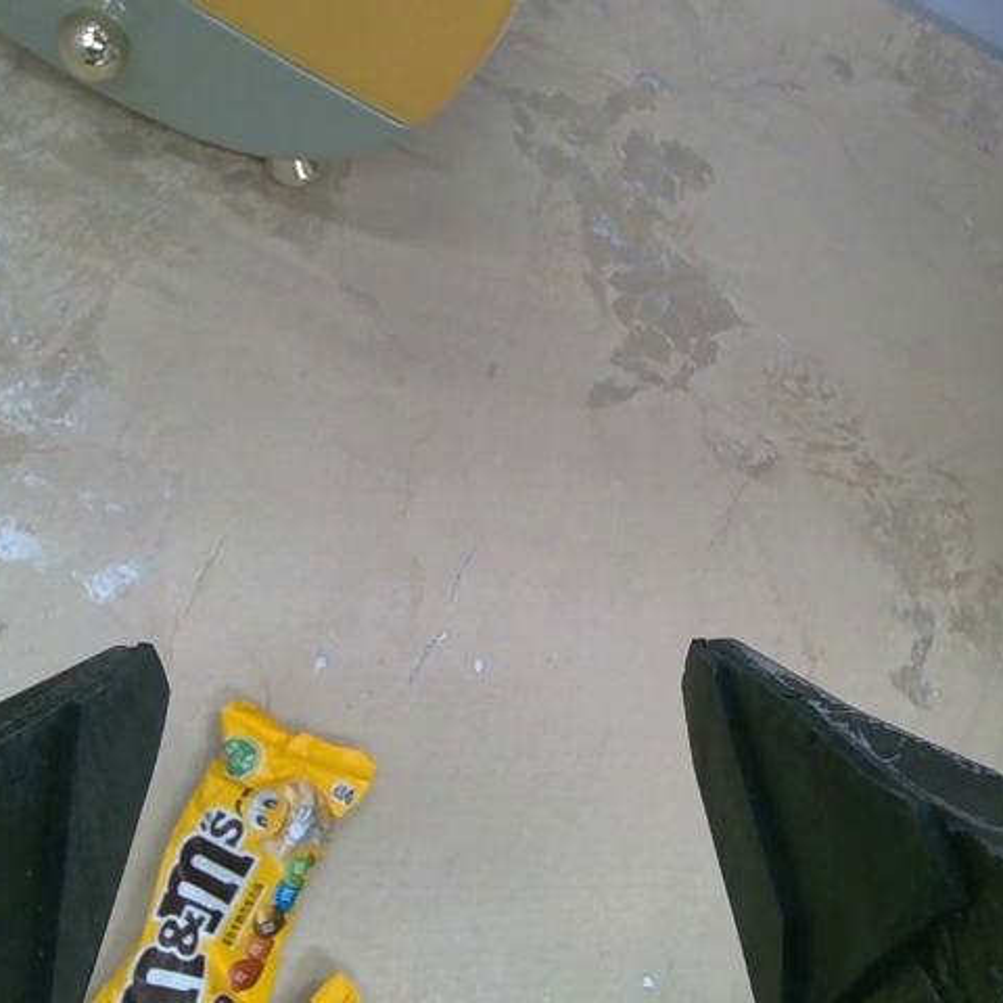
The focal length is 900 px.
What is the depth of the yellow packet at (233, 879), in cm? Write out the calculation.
True size ≈ 5.0 cm
Edge pixels: (168, 850), (293, 906)
Size in the image = sqrt((293 - 168)^2 + (906 - 850)^2) = 137 px
Depth = focal length * true size / size in the image = 900 * 5.0 / 137 = 32.8 cm
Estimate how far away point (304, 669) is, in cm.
36.3
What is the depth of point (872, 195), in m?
0.56
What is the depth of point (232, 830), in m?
0.32
